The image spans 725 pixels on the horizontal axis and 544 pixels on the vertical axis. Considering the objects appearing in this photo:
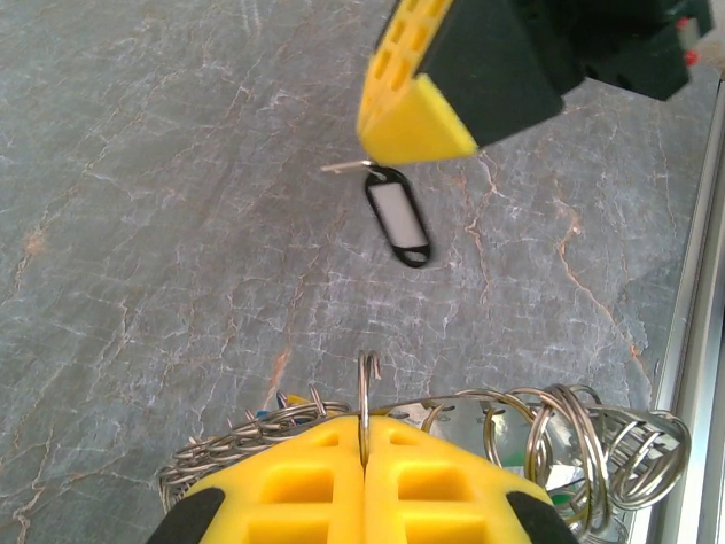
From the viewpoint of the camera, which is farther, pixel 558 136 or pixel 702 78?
pixel 702 78

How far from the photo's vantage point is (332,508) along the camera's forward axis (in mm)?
60

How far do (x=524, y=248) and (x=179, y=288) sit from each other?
22.8cm

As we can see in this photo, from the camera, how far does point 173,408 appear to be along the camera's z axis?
0.226m

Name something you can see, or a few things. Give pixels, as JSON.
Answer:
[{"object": "keyring", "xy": [364, 393]}]

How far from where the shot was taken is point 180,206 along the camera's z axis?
298 millimetres

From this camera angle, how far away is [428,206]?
32.5 centimetres

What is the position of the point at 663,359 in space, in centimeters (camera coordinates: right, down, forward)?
(18.7, 5.4, 27.9)

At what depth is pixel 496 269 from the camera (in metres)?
0.301

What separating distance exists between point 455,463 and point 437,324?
20.3cm

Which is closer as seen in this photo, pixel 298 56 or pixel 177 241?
pixel 177 241

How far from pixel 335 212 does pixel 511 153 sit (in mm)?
162

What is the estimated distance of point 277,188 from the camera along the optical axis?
0.316 metres

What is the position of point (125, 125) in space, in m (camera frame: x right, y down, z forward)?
(-0.176, -0.109, 0.332)

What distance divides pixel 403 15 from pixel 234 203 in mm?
181

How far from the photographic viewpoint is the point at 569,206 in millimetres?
344

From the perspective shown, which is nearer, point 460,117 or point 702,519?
point 460,117

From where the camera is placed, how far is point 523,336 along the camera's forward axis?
0.903 feet
